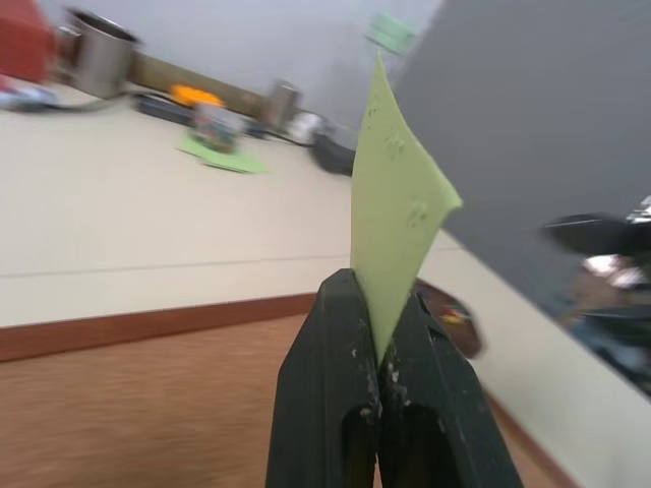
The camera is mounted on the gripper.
Point x=372, y=459 is how far from the camera?
Answer:
I'd say 6 cm.
The tray at pixel x=448, y=317 is how far from the camera?
Answer:
I'd say 41 cm.
Point x=78, y=366 is how far from the camera?
Answer:
I'd say 18 cm.
Point x=454, y=351 is how far from the camera?
Answer:
I'd say 7 cm.
Point x=77, y=394 is how far from the camera?
Answer:
I'd say 17 cm.
Point x=261, y=360 is how far from the camera?
Answer:
I'd say 23 cm.
Say the depth of point x=95, y=117.
Answer:
It's roughly 41 cm from the lens.
What's the camera depth reading for point x=38, y=84?
Answer:
Point x=38, y=84 sits about 40 cm away.
